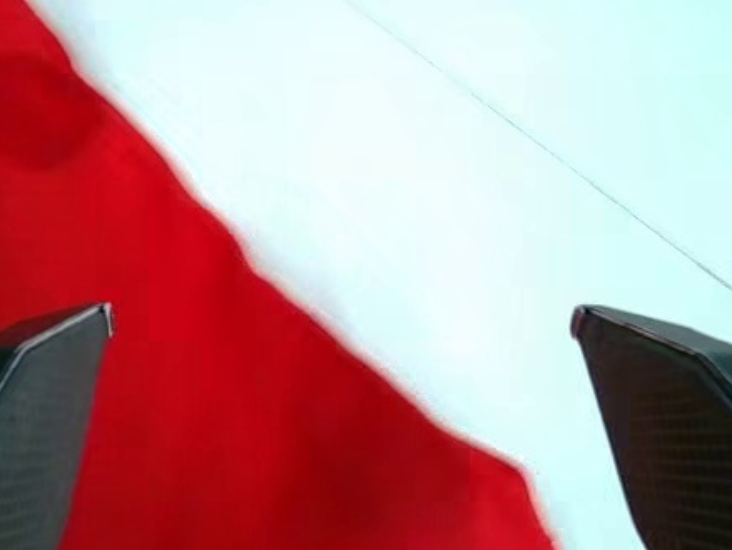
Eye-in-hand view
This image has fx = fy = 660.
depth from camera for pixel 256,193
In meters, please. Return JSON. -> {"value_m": 0.191}
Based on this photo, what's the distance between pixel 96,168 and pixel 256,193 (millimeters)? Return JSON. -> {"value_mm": 47}
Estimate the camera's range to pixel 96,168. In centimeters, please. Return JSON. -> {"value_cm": 18.2}
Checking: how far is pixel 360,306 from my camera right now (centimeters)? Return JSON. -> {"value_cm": 17.5}
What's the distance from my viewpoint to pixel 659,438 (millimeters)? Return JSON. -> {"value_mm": 82}
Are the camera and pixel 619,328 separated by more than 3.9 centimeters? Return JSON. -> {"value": true}
